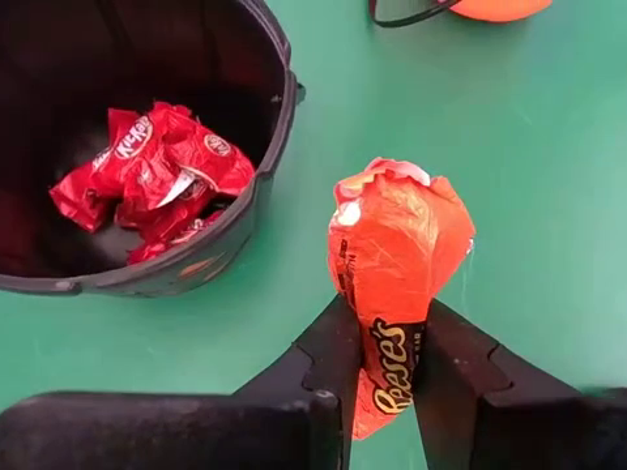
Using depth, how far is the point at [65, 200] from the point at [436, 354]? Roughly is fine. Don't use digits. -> Twenty-eight centimetres.
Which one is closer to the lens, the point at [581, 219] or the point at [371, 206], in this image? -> The point at [371, 206].
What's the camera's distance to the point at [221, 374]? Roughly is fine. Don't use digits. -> Twenty-eight centimetres.
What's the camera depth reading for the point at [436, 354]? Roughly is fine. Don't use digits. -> Seven centimetres.
